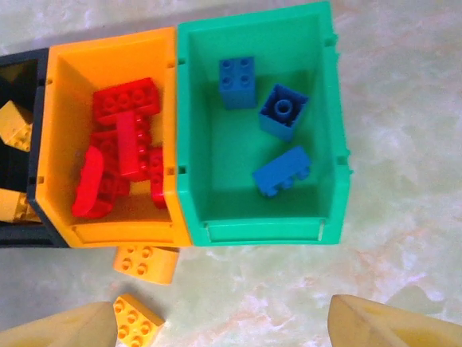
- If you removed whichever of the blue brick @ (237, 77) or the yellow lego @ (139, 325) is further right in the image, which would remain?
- The yellow lego.
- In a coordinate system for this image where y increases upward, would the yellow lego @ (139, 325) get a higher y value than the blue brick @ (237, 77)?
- No.
